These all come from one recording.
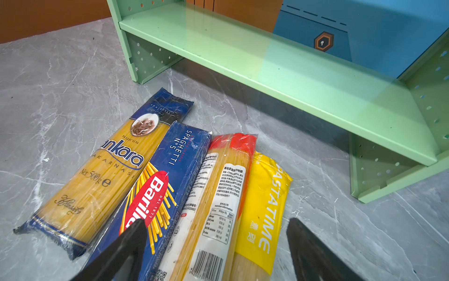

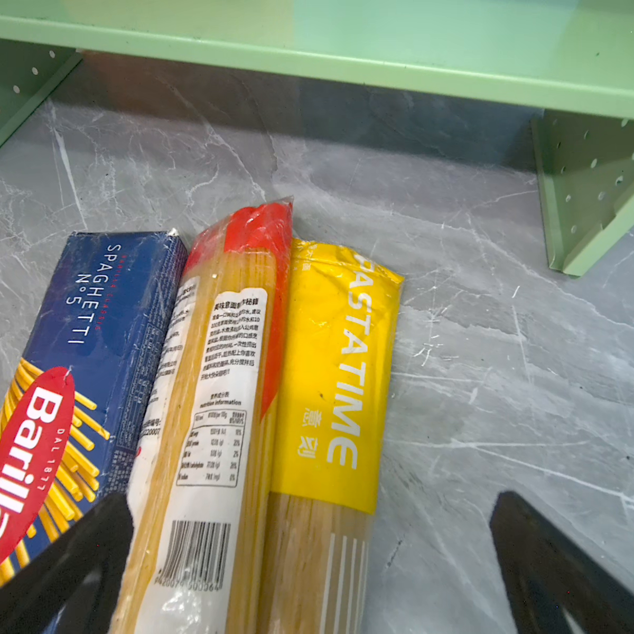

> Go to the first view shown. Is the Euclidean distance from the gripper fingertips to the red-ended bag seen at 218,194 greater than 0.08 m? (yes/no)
Yes
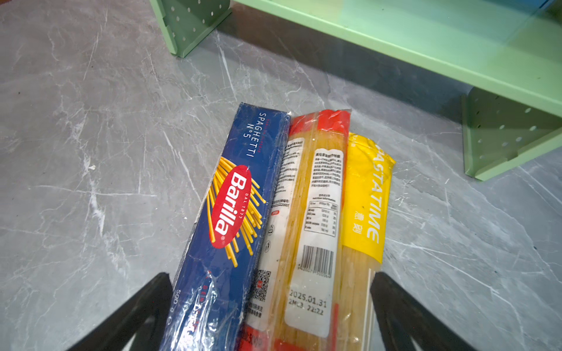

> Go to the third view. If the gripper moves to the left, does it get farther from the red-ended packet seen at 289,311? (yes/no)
Yes
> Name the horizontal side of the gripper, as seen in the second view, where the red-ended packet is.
Left
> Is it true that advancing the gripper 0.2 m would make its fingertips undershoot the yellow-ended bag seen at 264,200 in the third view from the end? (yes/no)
No
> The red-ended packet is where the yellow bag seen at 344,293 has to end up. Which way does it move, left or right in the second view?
Left
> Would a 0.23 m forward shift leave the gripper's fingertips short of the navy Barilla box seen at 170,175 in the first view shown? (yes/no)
No
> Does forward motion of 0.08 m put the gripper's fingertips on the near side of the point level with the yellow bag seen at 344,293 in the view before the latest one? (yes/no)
Yes
